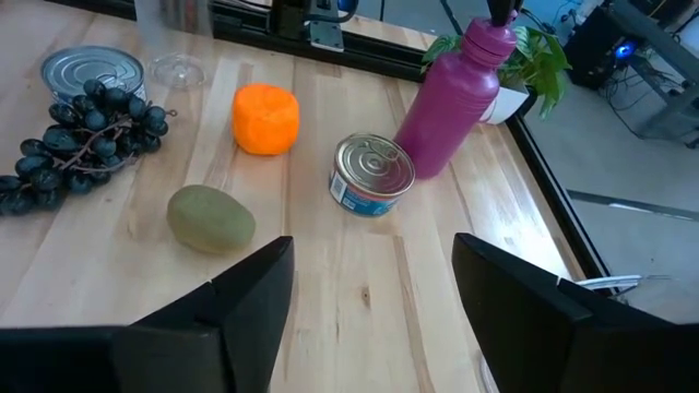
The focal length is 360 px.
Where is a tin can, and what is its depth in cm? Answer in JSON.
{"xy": [372, 176], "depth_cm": 35.8}
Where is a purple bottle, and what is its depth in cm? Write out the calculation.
Location: (460, 88)
Edges: (432, 67), (487, 107)
Size in the image = √((487 - 432)² + (107 - 67)²) = 68 px
Physical size ≈ 6.8 cm
Depth = focal length · physical size / size in the image = 360 · 6.8 / 68 = 36.0 cm
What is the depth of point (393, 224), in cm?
38.0
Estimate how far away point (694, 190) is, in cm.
240.6
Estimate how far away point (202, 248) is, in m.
0.285
